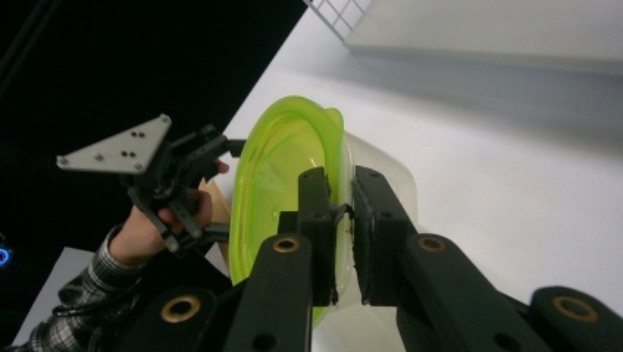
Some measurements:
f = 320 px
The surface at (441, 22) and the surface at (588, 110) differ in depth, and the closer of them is the surface at (588, 110).
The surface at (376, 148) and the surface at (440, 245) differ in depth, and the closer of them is the surface at (440, 245).
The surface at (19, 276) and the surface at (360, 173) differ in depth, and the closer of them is the surface at (360, 173).
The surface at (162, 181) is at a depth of 30 cm.
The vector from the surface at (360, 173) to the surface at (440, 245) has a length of 4 cm.
